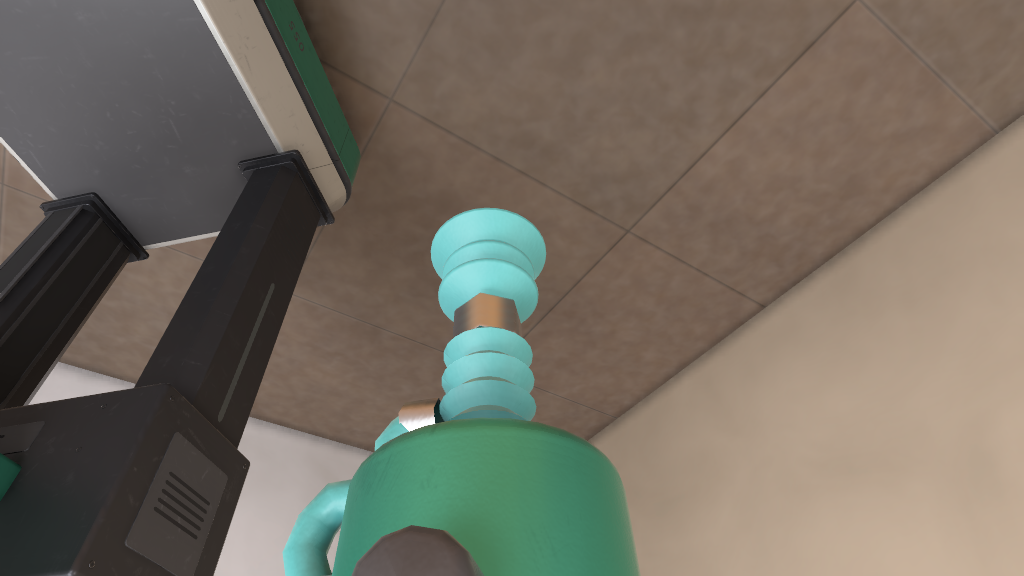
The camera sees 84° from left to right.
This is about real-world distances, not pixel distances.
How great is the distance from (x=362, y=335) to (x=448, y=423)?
1.53 m

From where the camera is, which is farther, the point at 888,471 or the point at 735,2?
the point at 888,471

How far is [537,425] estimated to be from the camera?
0.07 m

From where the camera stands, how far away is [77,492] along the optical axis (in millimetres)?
453

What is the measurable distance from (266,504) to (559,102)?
1386mm

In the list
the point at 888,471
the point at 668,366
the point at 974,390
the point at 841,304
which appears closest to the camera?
the point at 974,390

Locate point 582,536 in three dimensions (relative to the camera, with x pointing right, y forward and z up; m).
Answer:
(0.008, 0.064, -0.028)

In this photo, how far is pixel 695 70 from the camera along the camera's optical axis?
3.510ft

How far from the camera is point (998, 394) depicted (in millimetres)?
1004

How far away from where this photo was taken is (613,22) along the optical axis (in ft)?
3.30

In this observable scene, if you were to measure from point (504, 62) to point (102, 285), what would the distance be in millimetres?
773

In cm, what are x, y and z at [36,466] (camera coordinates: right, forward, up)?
(-39.9, 48.2, -15.0)

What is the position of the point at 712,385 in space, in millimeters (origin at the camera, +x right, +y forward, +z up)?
(549, 1570, -267)

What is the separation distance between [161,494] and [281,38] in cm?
65.1

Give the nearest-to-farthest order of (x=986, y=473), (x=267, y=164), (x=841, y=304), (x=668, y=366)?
(x=267, y=164)
(x=986, y=473)
(x=841, y=304)
(x=668, y=366)

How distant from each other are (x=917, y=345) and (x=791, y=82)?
22.97 inches

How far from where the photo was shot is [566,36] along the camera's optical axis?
102.1 centimetres

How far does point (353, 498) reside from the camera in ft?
0.24

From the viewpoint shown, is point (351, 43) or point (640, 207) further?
point (640, 207)

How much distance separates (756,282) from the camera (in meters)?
1.45

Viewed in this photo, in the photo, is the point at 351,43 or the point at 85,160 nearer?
the point at 85,160

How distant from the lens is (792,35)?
40.57 inches

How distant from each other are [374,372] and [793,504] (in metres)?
1.11
